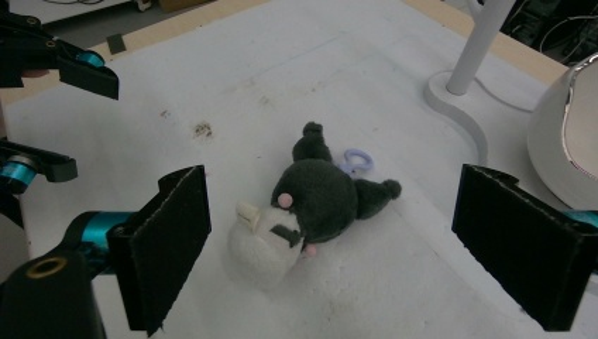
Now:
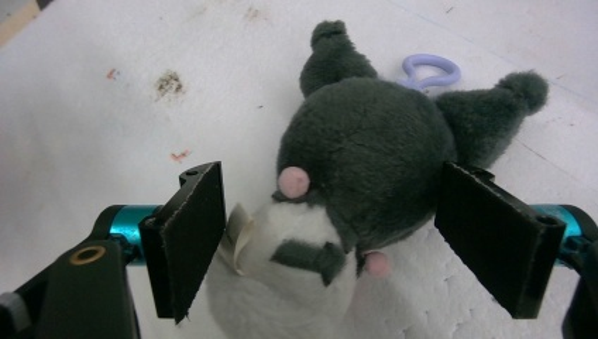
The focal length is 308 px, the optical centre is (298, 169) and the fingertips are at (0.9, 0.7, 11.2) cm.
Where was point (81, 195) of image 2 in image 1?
[129, 186]
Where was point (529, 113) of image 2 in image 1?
[392, 199]
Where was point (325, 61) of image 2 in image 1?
[308, 144]
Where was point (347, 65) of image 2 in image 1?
[319, 150]
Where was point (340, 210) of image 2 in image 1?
[303, 218]
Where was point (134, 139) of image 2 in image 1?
[173, 158]
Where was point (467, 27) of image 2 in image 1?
[382, 141]
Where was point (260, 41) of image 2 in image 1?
[266, 118]
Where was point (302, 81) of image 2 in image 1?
[294, 151]
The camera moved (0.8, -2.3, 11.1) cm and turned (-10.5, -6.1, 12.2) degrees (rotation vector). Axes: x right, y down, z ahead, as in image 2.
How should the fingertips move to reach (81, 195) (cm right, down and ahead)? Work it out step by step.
Match in image 1: (129, 186)
Lens distortion: small
With the camera's turn undone = (129, 186) rotated by (10.5, 6.1, -12.2) degrees = (171, 161)
Disparity in x = 171 - 81 = 90 px
Pixels from centre = 171 - 298 = -127 px
Depth = (focal length × move right - pixels from centre × move ahead) / disparity = (308 × 0.8 - (-127) × 11.1) / 90 = (246.4 - (-1409.7)) / 90 = 1656.1 / 90 = 18.4 cm
Right of the camera ≈ -13.2 cm
Down from the camera ≈ 1.6 cm
From the fingertips = (right, down, depth) - fingertips = (-13.2, 1.6, 18.4) - (0.9, 0.7, 11.2) = (-14.1, 0.9, 7.2) cm
If I closed now, would that point be between the fingertips? no
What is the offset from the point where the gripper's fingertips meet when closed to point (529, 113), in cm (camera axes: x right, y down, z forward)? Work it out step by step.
Match in image 1: (392, 199)
Lens distortion: small
With the camera's turn undone = (392, 199) rotated by (10.5, 6.1, -12.2) degrees = (428, 118)
Disparity in x = 428 - 529 = -101 px
Pixels from centre = 428 - 298 = 130 px
Depth = (focal length × move right - pixels from centre × move ahead) / disparity = (308 × 0.8 - 130 × 11.1) / (-101) = (246.4 - 1443) / (-101) = -1196.6 / (-101) = 11.8 cm
Right of the camera ≈ 9.0 cm
Down from the camera ≈ -2.1 cm
From the fingertips = (right, down, depth) - fingertips = (9.0, -2.1, 11.8) - (0.9, 0.7, 11.2) = (8.1, -2.8, 0.6) cm
If I closed now, would that point be between the fingertips? no
